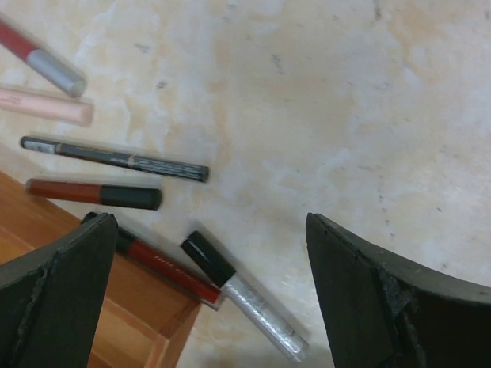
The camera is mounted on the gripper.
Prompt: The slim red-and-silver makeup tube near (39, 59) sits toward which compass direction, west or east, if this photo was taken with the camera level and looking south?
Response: East

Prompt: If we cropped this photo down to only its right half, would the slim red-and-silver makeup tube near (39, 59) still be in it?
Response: No

